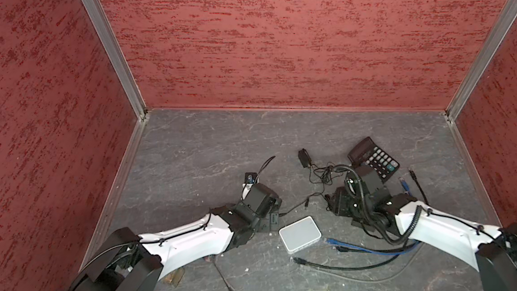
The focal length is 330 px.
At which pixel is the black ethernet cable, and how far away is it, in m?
(394, 257), 0.890 m
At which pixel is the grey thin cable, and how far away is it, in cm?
(406, 268), 86.8 cm
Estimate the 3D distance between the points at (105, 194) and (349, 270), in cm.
78.2
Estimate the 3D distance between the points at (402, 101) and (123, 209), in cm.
103.7
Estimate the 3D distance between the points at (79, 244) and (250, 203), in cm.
55.5
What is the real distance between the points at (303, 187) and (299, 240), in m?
0.184
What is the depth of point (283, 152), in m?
1.118
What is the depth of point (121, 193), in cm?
102.4
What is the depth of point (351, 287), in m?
0.840
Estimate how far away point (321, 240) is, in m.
0.912
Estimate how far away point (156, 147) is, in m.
1.125
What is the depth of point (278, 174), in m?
1.059
